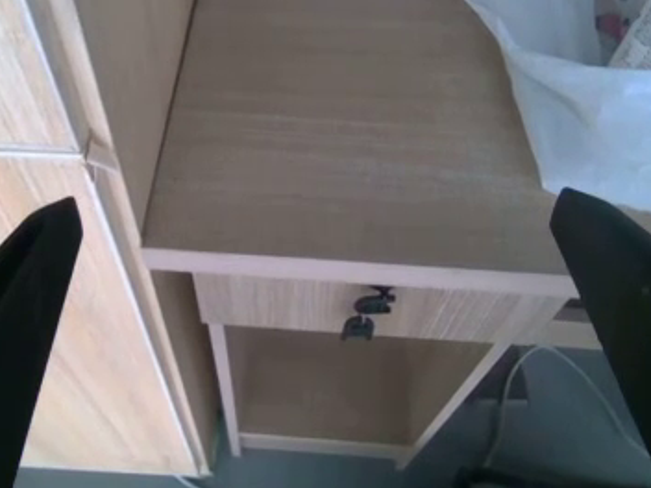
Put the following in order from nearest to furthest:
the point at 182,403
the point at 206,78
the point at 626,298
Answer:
the point at 626,298 < the point at 206,78 < the point at 182,403

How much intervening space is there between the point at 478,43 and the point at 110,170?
346 mm

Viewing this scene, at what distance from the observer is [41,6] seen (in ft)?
0.783

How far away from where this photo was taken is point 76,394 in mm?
600

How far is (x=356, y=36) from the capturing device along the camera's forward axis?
0.531 metres

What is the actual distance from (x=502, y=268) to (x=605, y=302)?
11.91 inches

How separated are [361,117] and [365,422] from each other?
576 mm

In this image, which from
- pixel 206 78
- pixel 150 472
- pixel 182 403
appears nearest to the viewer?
pixel 206 78

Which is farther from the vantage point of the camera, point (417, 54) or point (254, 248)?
point (417, 54)

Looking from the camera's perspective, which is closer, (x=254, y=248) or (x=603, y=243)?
(x=603, y=243)

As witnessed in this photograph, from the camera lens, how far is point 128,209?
368 millimetres

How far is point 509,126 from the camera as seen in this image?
1.596ft

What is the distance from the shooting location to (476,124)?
1.590ft

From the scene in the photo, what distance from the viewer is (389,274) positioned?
1.360 feet

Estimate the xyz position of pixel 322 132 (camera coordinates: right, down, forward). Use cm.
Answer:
(-0.3, -8.2, 46.6)

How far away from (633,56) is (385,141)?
17.8cm

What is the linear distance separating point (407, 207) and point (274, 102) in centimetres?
13.6

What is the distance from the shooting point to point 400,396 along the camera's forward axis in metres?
0.956

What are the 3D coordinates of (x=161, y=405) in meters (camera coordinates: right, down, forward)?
(-0.168, 0.167, 0.622)

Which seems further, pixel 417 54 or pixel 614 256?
pixel 417 54

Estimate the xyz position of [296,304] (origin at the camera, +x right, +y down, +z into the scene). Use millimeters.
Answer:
(-23, 47, 478)

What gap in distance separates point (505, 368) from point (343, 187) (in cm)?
78.2

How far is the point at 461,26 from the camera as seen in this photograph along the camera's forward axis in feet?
1.808
